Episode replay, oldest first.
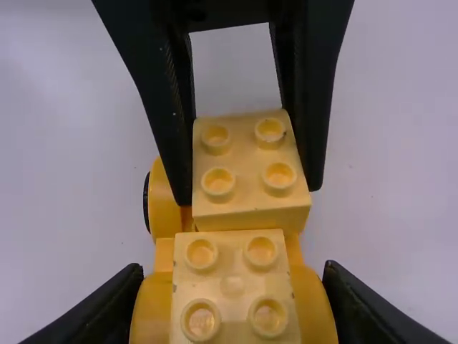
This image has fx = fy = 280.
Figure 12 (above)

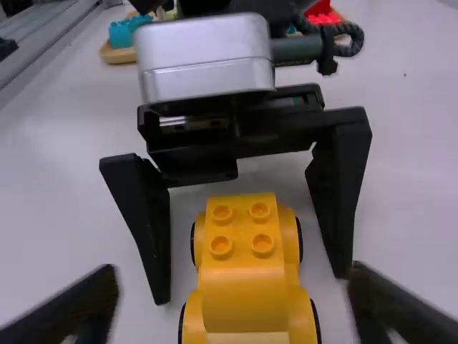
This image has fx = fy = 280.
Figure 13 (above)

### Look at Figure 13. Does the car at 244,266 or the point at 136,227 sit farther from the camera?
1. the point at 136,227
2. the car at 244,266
1

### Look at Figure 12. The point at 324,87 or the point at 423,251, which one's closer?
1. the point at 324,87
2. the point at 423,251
1

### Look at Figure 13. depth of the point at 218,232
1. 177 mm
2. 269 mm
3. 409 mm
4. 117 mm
4

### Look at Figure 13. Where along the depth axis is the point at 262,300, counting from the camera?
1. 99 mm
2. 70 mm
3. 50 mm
1

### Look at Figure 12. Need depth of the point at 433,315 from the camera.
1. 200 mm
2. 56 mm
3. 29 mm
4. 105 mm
4

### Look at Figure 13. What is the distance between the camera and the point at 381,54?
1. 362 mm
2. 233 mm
1

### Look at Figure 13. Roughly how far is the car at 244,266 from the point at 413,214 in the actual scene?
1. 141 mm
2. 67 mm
1

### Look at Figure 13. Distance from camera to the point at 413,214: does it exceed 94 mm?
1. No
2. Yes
2

